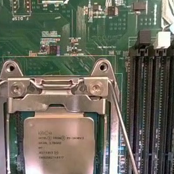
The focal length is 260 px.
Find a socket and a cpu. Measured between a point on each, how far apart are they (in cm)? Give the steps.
Socket: at (56, 87), depth ≈ 15.4 cm
Cpu: at (60, 147), depth ≈ 15.8 cm
Offset across the image ≈ 3.6 cm
Depth offset = 15.8 - 15.4 = 0.4 cm
Distance = √(offset across the image² + depth offset²) = √(3.6² + 0.4²) = 3.6 cm
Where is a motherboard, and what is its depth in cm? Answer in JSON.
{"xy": [62, 14], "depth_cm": 15.3}
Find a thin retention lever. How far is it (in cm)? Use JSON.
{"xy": [132, 159], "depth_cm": 16.4}
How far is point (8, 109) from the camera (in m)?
0.155
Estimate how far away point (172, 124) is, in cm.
15.8
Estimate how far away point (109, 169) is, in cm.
16.6
